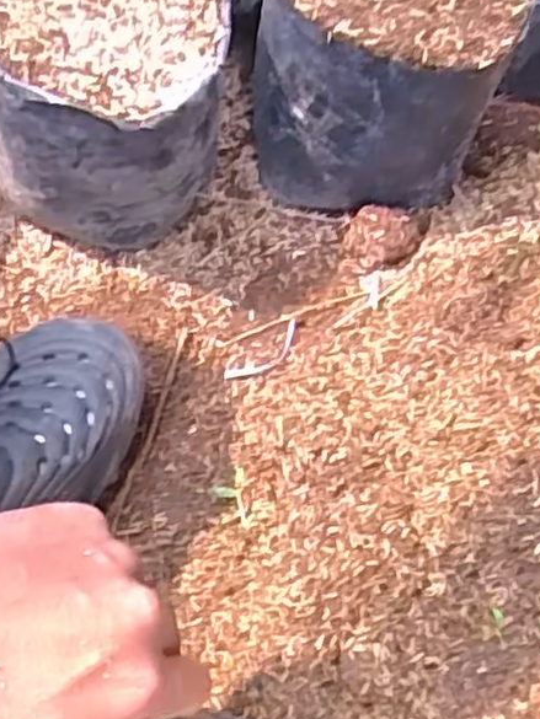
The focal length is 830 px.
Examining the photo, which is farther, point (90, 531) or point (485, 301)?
point (485, 301)

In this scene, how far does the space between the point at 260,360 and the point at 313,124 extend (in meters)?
0.163

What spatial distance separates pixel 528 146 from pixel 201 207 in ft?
0.882

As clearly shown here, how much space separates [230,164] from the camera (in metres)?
0.650

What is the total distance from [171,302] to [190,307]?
1.4 centimetres

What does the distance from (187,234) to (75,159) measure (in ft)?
0.393

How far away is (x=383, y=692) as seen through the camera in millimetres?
455

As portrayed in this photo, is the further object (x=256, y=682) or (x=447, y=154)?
(x=447, y=154)

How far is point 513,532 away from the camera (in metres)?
0.474

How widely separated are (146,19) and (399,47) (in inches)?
6.09

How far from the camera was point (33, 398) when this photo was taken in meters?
0.487

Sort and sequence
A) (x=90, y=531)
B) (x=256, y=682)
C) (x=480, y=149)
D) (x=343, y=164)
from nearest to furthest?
(x=90, y=531)
(x=256, y=682)
(x=343, y=164)
(x=480, y=149)

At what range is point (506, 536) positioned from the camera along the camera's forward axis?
0.475 m

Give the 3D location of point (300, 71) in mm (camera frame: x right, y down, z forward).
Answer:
(20, -184, 531)

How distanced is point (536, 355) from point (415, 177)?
0.503 ft

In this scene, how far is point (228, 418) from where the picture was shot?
54.9cm

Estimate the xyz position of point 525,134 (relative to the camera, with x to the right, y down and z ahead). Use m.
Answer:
(0.208, -0.183, 0.675)

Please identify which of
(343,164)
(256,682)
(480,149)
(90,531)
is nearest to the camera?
(90,531)

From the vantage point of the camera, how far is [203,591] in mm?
482

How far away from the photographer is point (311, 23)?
0.501 meters

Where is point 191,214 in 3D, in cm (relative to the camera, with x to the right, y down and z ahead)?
(-5.8, -10.8, 61.5)

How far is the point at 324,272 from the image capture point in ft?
2.011

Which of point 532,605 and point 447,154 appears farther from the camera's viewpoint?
point 447,154
